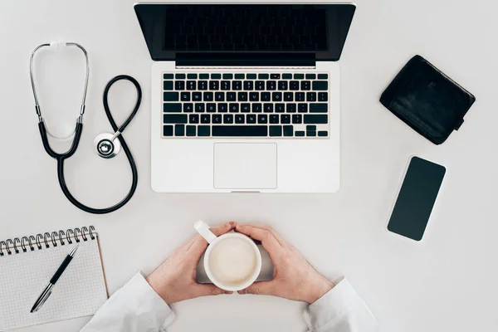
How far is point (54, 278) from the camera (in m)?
0.93
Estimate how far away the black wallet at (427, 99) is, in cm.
94.2
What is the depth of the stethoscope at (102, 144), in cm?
93.5
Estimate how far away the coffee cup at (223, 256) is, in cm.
83.7
